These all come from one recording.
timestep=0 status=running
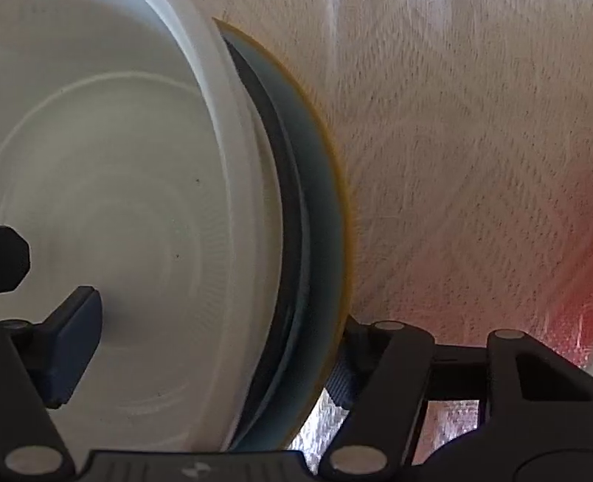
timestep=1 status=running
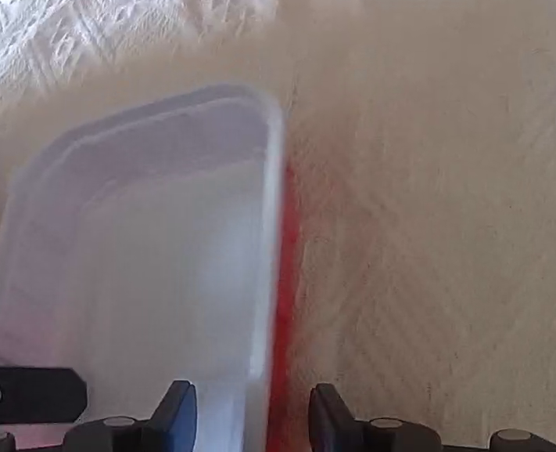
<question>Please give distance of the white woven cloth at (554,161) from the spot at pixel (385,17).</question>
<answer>10.3 centimetres</answer>
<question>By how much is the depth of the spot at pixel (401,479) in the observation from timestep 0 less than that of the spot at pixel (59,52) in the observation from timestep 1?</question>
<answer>26.0 centimetres</answer>
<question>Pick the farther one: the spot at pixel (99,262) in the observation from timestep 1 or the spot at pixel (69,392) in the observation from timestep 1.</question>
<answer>The spot at pixel (99,262) in the observation from timestep 1</answer>
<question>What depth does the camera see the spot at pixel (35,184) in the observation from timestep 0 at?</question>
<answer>14.9 centimetres</answer>
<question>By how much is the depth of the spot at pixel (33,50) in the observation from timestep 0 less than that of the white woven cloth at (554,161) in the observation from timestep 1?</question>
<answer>5.7 centimetres</answer>
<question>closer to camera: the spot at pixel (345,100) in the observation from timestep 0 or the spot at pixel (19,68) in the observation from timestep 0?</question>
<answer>The spot at pixel (19,68) in the observation from timestep 0</answer>
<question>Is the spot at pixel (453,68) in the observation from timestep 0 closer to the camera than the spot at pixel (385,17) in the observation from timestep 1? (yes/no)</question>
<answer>Yes</answer>
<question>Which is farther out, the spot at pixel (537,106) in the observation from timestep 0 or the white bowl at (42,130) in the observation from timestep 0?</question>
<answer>The spot at pixel (537,106) in the observation from timestep 0</answer>
